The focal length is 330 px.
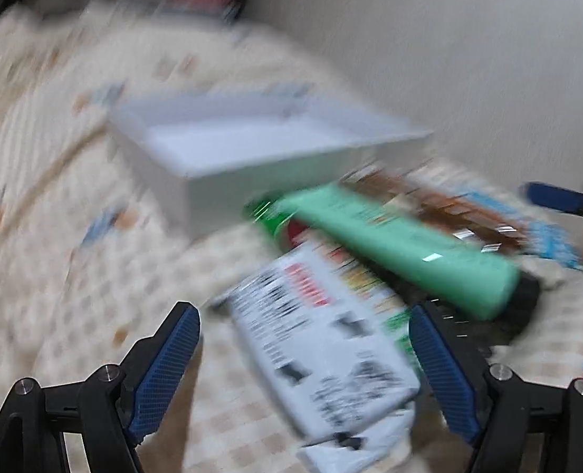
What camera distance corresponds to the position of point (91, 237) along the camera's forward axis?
7.43 inches

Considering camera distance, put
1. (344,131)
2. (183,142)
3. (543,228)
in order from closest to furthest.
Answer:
(543,228), (183,142), (344,131)

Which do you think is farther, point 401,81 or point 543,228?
point 401,81

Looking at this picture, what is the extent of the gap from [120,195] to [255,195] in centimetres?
11.4

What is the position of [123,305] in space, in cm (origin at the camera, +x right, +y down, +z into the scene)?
(-8.2, 3.4, 14.1)

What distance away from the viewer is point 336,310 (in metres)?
0.122

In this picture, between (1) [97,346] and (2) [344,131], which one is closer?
(1) [97,346]

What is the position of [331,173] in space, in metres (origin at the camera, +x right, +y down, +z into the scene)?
(0.026, -0.042, 0.213)

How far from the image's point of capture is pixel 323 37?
1077mm

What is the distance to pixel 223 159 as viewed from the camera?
0.844 ft

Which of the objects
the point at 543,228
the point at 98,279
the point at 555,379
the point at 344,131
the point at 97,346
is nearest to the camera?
the point at 555,379

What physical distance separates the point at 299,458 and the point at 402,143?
0.255 metres

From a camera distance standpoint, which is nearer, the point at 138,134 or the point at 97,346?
the point at 97,346

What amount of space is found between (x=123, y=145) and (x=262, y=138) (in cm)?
14.3

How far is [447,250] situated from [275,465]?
0.118 metres

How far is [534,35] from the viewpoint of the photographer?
50.1 cm

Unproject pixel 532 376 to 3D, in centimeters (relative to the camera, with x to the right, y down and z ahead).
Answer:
(9.3, 5.6, 9.2)

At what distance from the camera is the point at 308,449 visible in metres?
0.099

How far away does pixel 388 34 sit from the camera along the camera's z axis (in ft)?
2.803

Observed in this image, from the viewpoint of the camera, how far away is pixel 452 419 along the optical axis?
7.0 cm

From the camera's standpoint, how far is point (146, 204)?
7.57 inches

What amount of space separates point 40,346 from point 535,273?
318 mm

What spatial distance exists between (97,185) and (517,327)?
11.56 inches
